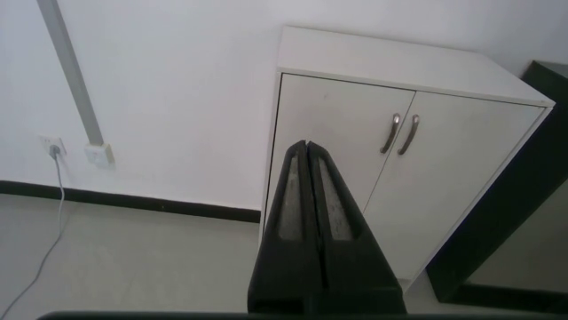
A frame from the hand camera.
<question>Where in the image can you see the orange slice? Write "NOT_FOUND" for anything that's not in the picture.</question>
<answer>NOT_FOUND</answer>
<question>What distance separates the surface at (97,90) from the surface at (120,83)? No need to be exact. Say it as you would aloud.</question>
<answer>Eight centimetres</answer>
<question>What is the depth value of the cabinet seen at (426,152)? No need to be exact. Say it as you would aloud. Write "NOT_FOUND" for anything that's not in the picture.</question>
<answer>Fifty-eight centimetres</answer>
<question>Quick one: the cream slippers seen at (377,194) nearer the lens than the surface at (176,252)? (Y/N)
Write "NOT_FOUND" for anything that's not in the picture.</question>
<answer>NOT_FOUND</answer>
